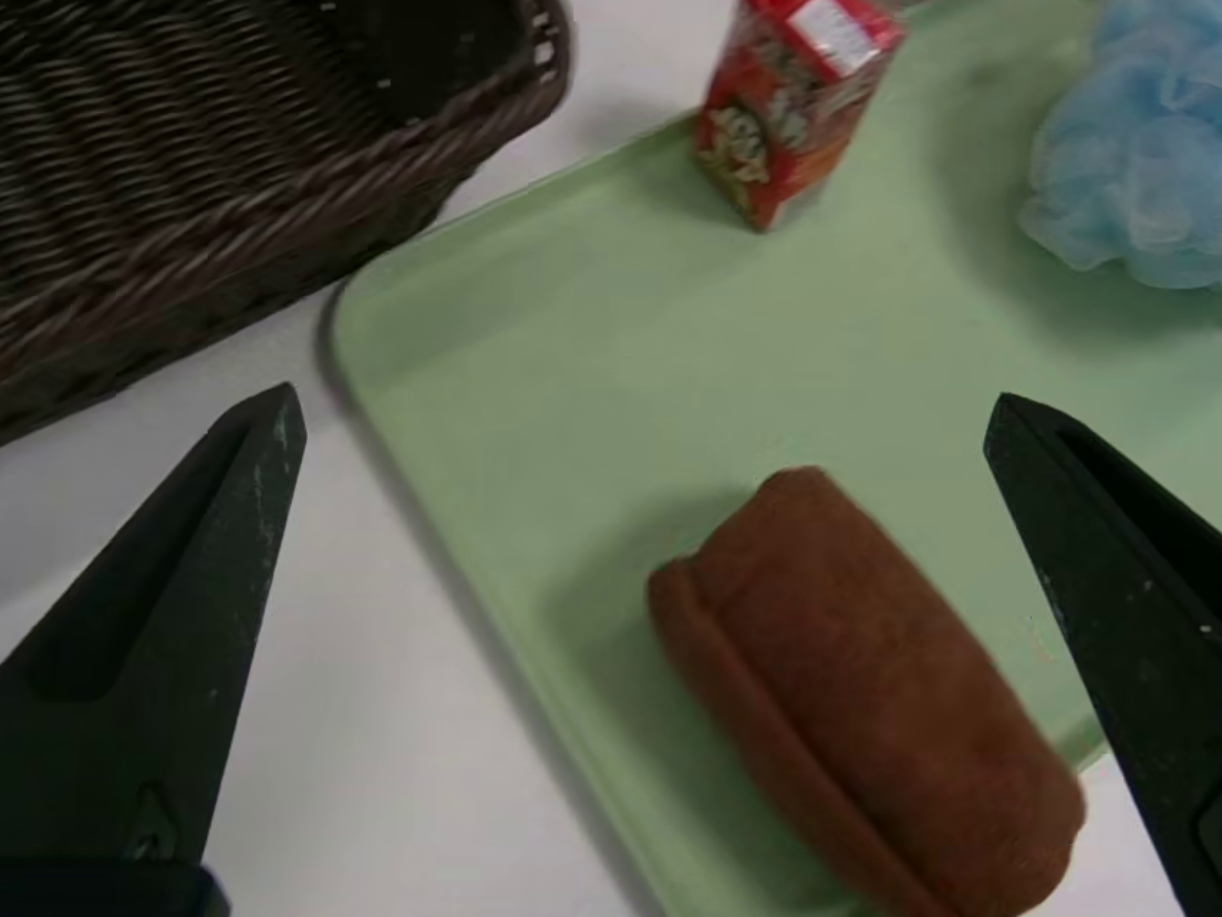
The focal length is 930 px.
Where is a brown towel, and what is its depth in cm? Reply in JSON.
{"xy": [873, 704], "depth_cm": 23.8}
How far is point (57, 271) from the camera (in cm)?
31.9
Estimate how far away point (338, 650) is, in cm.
29.4
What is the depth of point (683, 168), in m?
0.37
